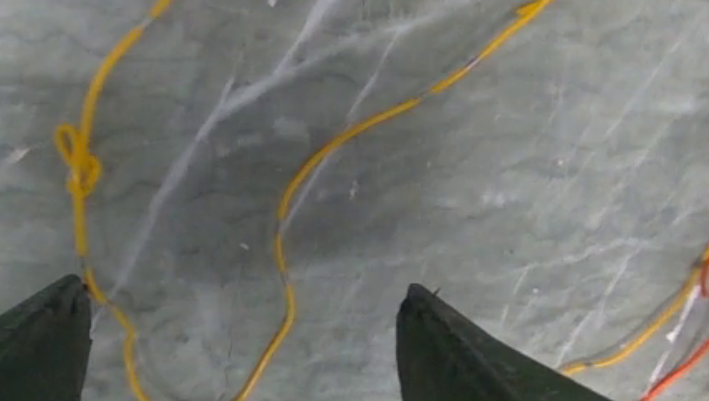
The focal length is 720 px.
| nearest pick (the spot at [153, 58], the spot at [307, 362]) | The spot at [153, 58]. |
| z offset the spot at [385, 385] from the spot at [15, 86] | 2.7 inches. |
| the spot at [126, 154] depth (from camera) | 6.0 inches. |
